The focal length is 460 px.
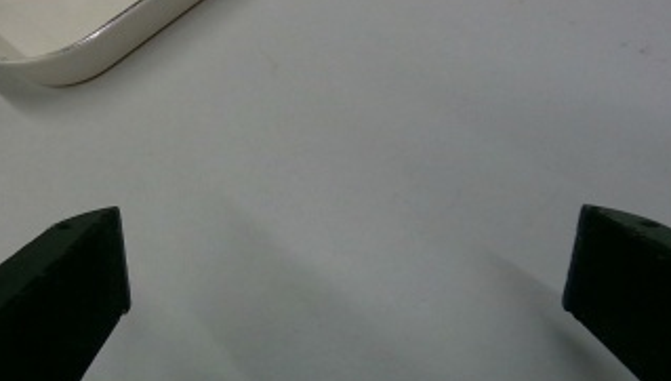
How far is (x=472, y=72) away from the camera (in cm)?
15.0

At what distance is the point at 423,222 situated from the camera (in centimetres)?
12.2

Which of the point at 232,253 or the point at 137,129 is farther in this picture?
the point at 137,129

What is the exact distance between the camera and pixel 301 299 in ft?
0.370

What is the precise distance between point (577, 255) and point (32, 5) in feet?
0.736

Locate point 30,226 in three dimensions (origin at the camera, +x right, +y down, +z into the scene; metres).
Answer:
(-0.091, 0.011, 0.130)

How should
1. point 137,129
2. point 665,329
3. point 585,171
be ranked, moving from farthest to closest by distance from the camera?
point 137,129
point 585,171
point 665,329

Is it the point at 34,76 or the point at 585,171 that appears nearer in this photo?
the point at 585,171

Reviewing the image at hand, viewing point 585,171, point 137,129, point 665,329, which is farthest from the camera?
point 137,129

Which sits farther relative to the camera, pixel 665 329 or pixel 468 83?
pixel 468 83

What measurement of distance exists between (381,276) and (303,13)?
0.357 ft

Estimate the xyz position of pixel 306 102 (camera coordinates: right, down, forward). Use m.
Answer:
(-0.010, -0.029, 0.149)

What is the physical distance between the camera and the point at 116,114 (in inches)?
6.01

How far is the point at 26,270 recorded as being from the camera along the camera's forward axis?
0.063 meters

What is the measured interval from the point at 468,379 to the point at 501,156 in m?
0.062

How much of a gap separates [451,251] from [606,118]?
0.064 meters

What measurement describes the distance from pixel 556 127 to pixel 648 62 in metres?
0.041

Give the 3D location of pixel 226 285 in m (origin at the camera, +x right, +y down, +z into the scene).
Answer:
(-0.028, 0.024, 0.116)

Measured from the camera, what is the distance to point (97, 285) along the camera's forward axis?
0.250 feet

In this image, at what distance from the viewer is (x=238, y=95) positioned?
15.3cm

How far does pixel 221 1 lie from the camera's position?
18.3cm

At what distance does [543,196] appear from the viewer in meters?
0.124

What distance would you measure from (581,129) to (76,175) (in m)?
0.153
